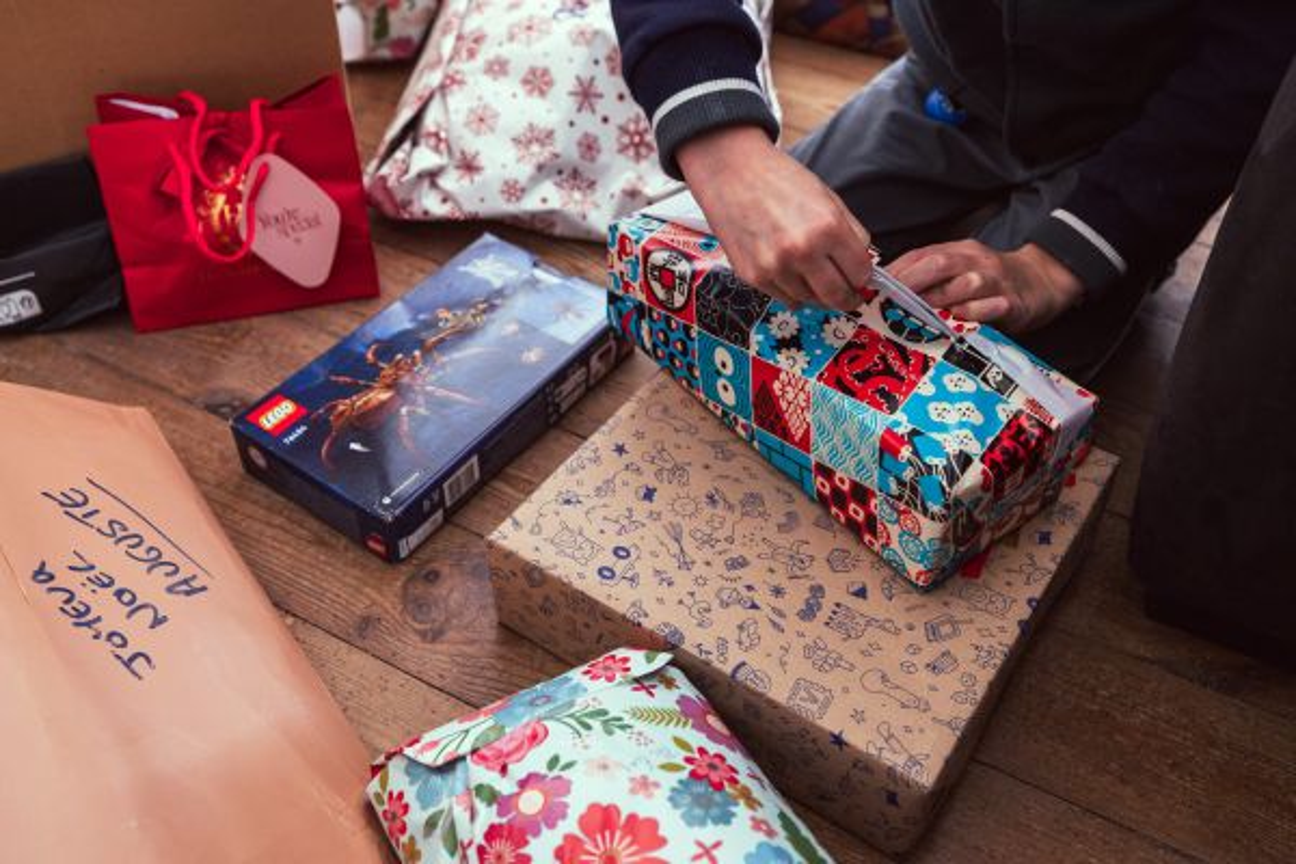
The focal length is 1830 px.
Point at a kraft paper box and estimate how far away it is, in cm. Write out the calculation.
Location: (783, 605)
Edges: (523, 506), (999, 687)
Size in the image = √((999 - 523)² + (687 - 506)²) = 509 px
Real size ≈ 32.1 cm
Depth = focal length · real size / size in the image = 1830 · 32.1 / 509 = 115.4 cm
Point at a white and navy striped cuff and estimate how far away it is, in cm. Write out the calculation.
Location: (709, 113)
Edges: (655, 132), (763, 96)
Size in the image = √((763 - 655)² + (132 - 96)²) = 114 px
Real size ≈ 7.2 cm
Depth = focal length · real size / size in the image = 1830 · 7.2 / 114 = 115.6 cm
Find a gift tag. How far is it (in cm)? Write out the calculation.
Location: (292, 221)
Edges: (262, 154), (318, 286)
Size in the image = √((318 - 262)² + (286 - 154)²) = 143 px
Real size ≈ 11.2 cm
Depth = focal length · real size / size in the image = 1830 · 11.2 / 143 = 143.3 cm
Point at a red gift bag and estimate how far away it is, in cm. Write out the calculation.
Location: (212, 197)
Edges: (104, 201), (363, 201)
Size in the image = 363 - 104 = 259 px
Real size ≈ 19.9 cm
Depth = focal length · real size / size in the image = 1830 · 19.9 / 259 = 140.6 cm
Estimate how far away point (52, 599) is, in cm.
109.7
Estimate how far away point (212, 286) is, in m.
1.45
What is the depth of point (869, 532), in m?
1.16
